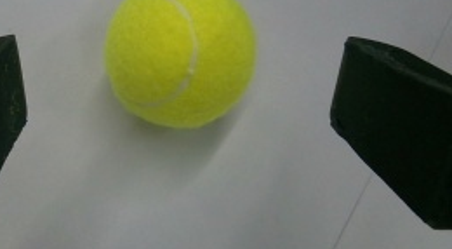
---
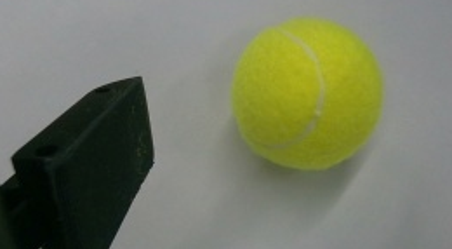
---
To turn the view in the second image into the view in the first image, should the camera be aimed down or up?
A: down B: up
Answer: A
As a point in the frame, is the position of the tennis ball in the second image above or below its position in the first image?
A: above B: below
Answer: B
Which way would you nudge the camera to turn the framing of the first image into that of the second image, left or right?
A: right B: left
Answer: B
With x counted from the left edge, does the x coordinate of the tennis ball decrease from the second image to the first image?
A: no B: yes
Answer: B
